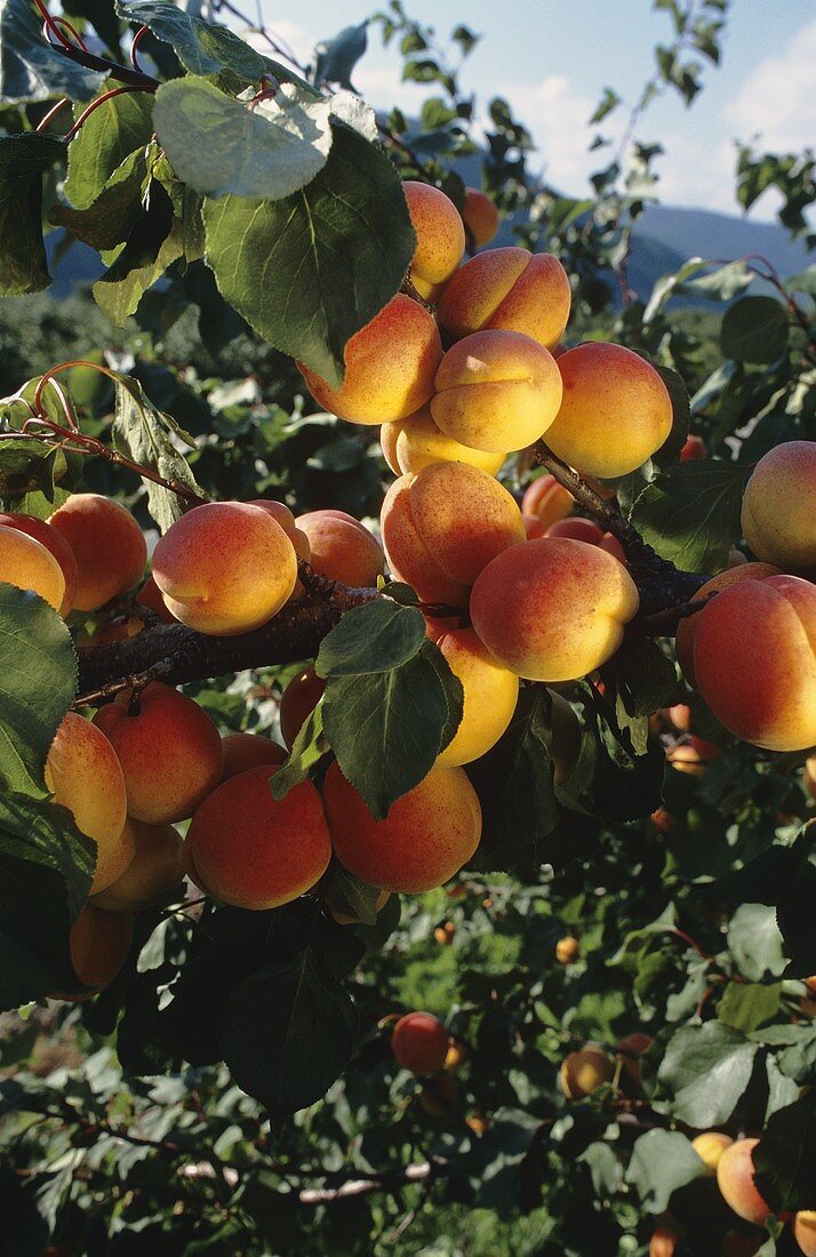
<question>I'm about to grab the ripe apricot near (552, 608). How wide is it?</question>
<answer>about 4.3 cm</answer>
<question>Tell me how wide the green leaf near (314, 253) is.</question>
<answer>about 5.8 cm</answer>
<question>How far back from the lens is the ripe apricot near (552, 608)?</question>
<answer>about 32.2 cm</answer>
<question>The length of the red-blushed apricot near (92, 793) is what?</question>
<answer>about 5.1 cm</answer>
